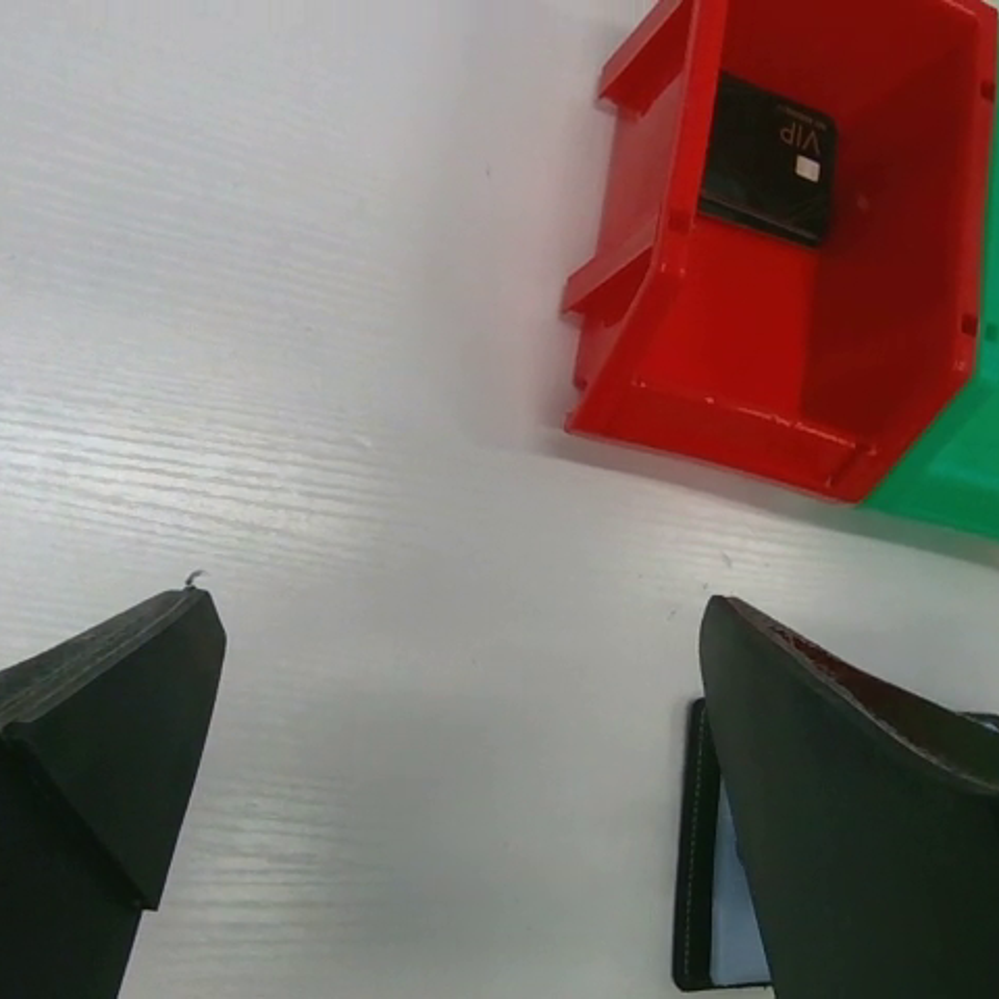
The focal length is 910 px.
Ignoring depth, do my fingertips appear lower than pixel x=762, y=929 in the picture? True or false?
false
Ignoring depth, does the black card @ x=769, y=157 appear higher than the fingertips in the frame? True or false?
true
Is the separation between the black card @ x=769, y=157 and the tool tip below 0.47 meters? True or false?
true
